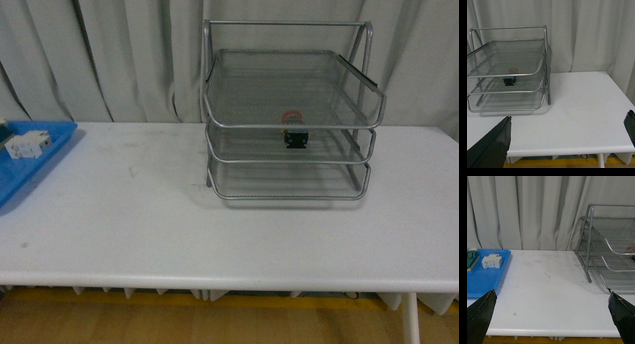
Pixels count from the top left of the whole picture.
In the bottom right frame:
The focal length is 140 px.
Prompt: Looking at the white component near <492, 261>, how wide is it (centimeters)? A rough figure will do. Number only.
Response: 8

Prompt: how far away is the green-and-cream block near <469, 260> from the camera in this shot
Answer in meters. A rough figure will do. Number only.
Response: 0.59

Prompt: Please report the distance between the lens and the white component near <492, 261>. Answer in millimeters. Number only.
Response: 581

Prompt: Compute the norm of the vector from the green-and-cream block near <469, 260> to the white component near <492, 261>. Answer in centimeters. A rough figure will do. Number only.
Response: 10

